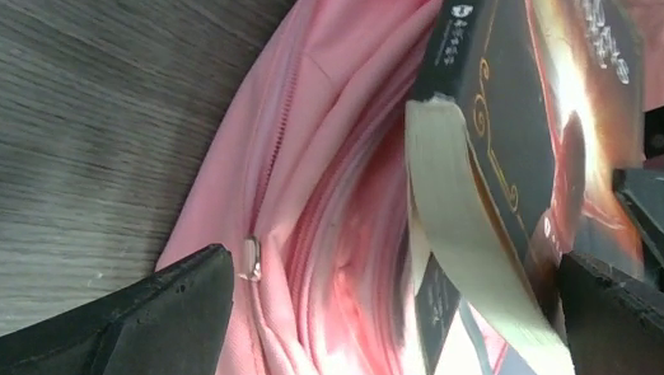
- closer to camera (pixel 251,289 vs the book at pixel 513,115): the book at pixel 513,115
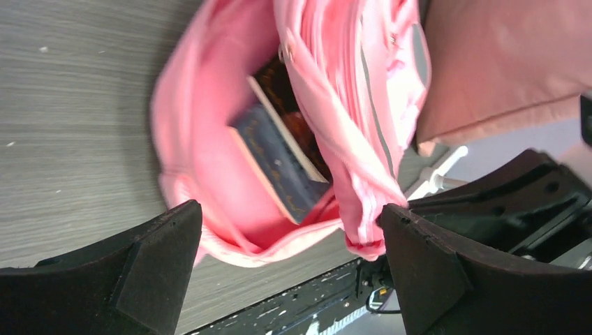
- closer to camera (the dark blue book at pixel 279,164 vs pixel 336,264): the dark blue book at pixel 279,164
